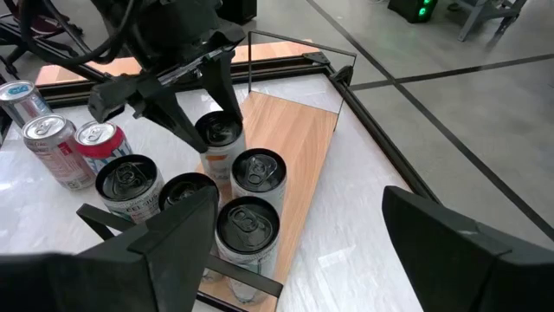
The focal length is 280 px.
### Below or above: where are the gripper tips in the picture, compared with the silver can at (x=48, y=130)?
below

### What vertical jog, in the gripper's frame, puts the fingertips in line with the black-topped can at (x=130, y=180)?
6.0 cm down

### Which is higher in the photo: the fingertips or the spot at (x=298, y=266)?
the fingertips

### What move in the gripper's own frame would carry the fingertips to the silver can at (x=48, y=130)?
33.8 cm left, 5.2 cm down, 28.8 cm forward

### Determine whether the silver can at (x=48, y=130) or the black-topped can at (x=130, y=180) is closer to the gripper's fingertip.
the black-topped can

